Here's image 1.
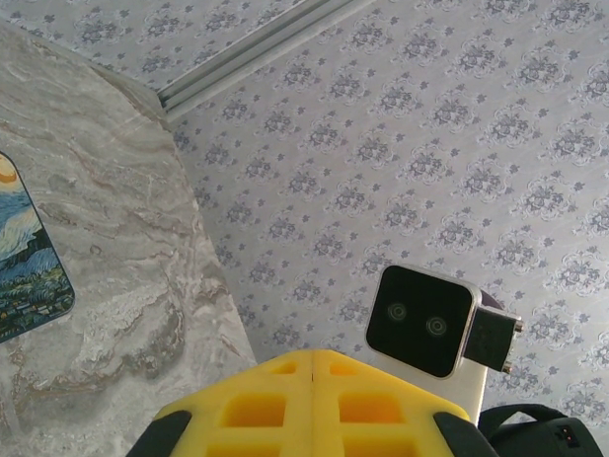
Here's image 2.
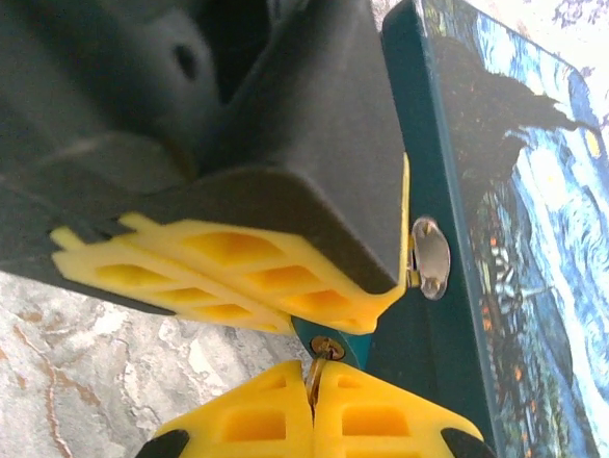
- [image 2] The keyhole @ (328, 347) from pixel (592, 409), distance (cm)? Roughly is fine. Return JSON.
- {"result_cm": 9}
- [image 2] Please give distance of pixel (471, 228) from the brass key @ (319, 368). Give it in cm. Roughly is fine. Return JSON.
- {"result_cm": 5}
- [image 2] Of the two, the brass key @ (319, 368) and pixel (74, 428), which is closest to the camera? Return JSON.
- {"result": "brass key @ (319, 368)"}
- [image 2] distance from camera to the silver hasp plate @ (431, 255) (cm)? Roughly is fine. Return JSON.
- {"result_cm": 10}
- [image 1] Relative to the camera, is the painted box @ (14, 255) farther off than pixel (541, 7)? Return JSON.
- {"result": false}
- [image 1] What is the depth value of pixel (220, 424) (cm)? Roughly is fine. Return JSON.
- {"result_cm": 6}
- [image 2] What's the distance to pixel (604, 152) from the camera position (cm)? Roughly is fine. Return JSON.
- {"result_cm": 18}
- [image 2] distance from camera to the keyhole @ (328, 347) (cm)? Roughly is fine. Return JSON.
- {"result_cm": 9}
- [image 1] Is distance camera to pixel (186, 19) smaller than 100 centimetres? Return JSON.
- {"result": true}
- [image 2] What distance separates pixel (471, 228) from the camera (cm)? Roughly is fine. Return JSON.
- {"result_cm": 11}
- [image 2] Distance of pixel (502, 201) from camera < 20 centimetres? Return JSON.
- {"result": true}
